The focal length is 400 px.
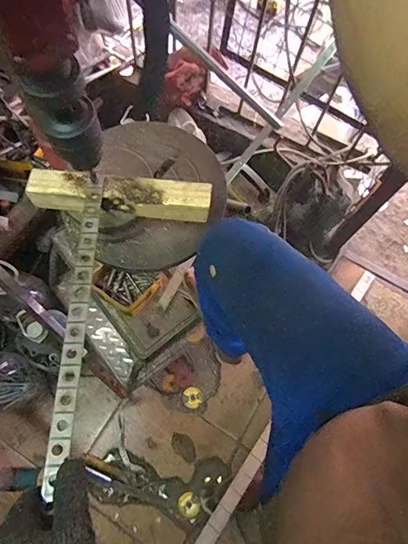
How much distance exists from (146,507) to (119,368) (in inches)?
17.57

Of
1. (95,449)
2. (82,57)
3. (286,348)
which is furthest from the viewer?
(95,449)

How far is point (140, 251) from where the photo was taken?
0.568 m

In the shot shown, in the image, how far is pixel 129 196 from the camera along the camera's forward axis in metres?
0.496

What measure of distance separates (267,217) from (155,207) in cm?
69.4

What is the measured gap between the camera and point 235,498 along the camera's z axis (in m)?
1.026

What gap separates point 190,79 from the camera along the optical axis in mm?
1090

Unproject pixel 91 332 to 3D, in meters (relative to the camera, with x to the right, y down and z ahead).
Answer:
(-0.328, 0.174, 1.142)

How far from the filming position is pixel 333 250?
1.407 m

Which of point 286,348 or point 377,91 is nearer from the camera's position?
point 377,91

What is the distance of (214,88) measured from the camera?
3.882ft

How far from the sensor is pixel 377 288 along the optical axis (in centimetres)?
150.7

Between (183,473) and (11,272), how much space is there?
2.624 ft

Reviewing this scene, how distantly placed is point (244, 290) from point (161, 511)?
963 millimetres

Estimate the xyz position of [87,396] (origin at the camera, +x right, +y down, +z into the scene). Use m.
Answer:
(-0.385, 0.409, 1.298)

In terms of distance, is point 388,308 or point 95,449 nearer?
point 95,449

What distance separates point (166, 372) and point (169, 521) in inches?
17.08

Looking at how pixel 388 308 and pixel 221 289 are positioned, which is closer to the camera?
pixel 221 289

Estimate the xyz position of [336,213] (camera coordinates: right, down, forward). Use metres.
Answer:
(0.427, -0.188, 1.313)

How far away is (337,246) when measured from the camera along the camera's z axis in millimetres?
1382

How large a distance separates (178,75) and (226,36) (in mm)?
159

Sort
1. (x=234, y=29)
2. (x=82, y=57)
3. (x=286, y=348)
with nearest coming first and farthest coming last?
(x=286, y=348) < (x=82, y=57) < (x=234, y=29)

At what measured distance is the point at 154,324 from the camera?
913 mm
